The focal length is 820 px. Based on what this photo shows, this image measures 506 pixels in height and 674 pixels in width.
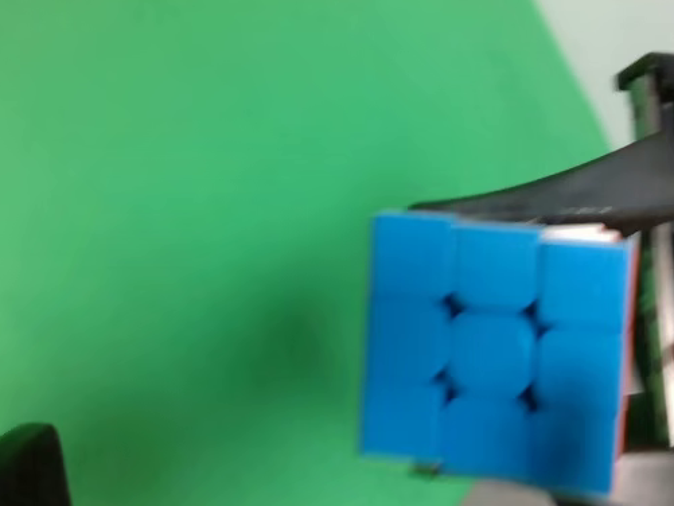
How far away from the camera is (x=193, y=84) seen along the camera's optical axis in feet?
1.549

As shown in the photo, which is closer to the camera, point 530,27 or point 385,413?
point 385,413

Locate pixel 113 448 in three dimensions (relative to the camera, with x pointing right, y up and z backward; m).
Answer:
(-0.107, -0.094, -0.397)

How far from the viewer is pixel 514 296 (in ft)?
0.590

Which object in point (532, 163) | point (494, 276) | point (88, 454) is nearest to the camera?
point (494, 276)

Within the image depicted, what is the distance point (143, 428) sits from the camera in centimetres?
40.8

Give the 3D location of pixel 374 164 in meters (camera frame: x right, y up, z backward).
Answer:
(0.025, 0.059, -0.543)

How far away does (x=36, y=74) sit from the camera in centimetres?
41.6

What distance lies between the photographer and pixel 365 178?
0.534m

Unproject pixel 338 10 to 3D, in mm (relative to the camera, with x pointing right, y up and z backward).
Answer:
(1, 165, -562)

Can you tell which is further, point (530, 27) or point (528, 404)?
point (530, 27)

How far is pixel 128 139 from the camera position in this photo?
1.444 feet

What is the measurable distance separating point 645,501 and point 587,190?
83 millimetres

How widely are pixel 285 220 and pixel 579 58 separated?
0.354 meters

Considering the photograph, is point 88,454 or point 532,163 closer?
point 88,454

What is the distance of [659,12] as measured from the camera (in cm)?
64.5

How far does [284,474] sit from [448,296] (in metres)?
0.292

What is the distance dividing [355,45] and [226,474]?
0.986 ft

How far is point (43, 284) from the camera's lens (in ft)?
1.292

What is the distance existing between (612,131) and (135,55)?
0.440 metres

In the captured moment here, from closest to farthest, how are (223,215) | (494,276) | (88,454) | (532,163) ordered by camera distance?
1. (494,276)
2. (88,454)
3. (223,215)
4. (532,163)

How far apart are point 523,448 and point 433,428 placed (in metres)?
0.020

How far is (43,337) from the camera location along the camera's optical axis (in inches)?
15.28
